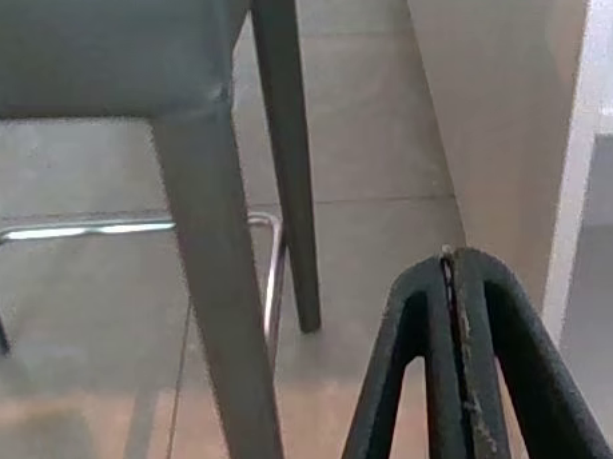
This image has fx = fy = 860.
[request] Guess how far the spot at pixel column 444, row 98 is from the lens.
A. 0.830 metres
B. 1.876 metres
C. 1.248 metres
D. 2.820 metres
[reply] C. 1.248 metres
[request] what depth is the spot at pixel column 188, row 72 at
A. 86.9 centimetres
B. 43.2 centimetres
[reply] B. 43.2 centimetres
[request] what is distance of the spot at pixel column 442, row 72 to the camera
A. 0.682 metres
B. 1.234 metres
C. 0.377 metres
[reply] B. 1.234 metres
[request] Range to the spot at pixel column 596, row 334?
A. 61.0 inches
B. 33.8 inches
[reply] B. 33.8 inches
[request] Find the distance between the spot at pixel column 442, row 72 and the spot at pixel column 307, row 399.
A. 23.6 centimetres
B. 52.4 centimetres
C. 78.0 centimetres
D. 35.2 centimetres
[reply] B. 52.4 centimetres
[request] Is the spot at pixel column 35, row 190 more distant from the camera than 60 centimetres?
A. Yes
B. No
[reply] A. Yes
